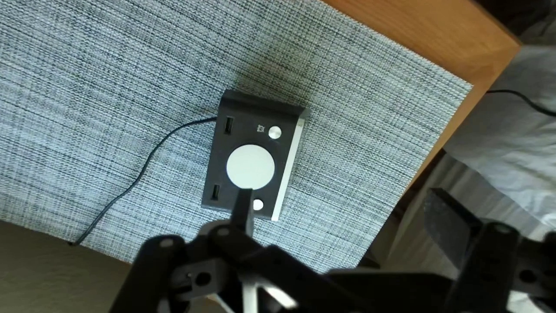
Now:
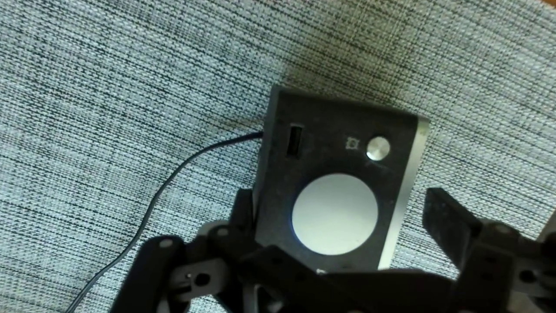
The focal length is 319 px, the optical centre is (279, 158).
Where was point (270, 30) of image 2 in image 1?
[227, 53]
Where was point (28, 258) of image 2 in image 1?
[68, 188]
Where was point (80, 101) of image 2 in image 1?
[105, 90]
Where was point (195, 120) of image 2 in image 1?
[178, 106]
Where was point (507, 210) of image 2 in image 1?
[381, 177]
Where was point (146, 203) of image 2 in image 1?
[145, 158]
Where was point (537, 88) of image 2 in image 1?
[399, 99]
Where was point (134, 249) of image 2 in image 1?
[137, 188]
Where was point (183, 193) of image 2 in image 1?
[169, 152]
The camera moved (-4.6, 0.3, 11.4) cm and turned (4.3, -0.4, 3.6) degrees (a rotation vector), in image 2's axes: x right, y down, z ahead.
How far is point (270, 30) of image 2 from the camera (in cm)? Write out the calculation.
Match in image 1: (227, 53)
Lens distortion: small
Corrected for the turn = (227, 53) rotated by (-4.3, 0.4, -3.6) degrees = (225, 82)
Disparity in y = 82 - 30 = 52 px
Pixels from centre = 82 - 158 = -76 px
Depth = (focal length · move down - pixels from centre · move ahead) / disparity = (319 · 0.3 - (-76) · 11.4) / 52 = (95.7 - (-866.4)) / 52 = 962.1 / 52 = 18.5 cm
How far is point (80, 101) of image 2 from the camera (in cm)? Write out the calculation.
Match in image 1: (105, 90)
Lens distortion: small
Corrected for the turn = (105, 90) rotated by (-4.3, 0.4, -3.6) degrees = (107, 126)
Disparity in x = 107 - 80 = 27 px
Pixels from centre = 107 - 279 = -172 px
Depth = (focal length · move right - pixels from centre · move ahead) / disparity = (319 · (-4.6) - (-172) · 11.4) / 27 = (-1467.4 - (-1960.8)) / 27 = 493.4 / 27 = 18.3 cm
